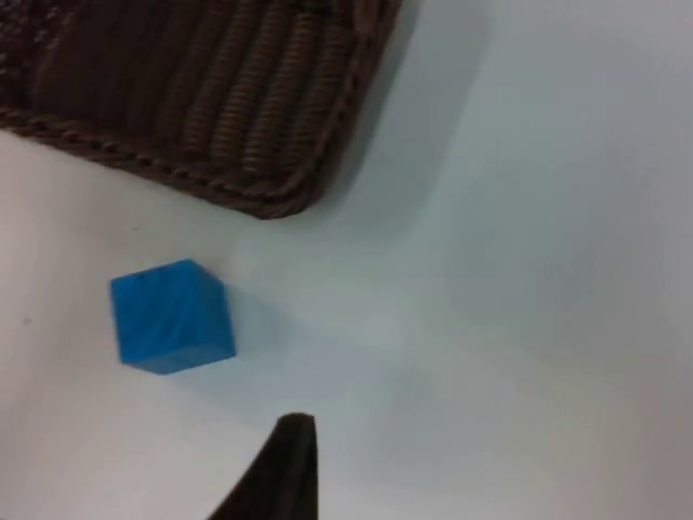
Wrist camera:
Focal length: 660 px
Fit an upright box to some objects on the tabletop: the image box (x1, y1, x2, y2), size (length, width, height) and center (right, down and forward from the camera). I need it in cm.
- blue cube: [110, 260, 236, 375]; [5.1, 5.1, 4.8]; [-9.6, 3.6, 37.8] cm

